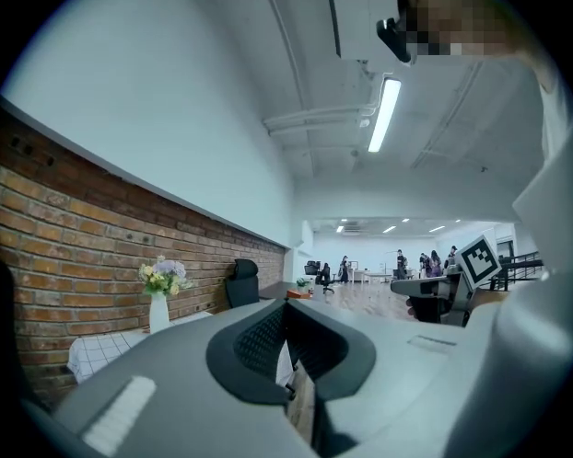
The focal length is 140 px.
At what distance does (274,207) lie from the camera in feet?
6.23

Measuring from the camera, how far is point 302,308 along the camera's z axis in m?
0.09

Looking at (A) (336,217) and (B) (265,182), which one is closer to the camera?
(B) (265,182)

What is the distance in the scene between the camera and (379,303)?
3629mm

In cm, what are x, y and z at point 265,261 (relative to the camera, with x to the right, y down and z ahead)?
(-30.0, 47.5, 196.4)

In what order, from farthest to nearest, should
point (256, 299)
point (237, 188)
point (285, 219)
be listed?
1. point (285, 219)
2. point (256, 299)
3. point (237, 188)

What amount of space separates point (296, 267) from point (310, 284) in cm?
143.1

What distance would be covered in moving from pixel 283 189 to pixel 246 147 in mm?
1237

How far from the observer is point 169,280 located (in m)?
0.46

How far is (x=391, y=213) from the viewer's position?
8.603ft

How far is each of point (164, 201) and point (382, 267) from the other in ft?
24.23

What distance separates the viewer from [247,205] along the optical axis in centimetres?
121.1

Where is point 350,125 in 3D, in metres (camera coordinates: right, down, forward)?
(0.823, -1.334, 1.454)

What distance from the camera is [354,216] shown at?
2821 millimetres

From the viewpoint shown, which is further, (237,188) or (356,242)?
(356,242)

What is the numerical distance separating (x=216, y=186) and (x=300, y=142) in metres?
1.92

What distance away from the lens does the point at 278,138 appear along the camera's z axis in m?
2.06
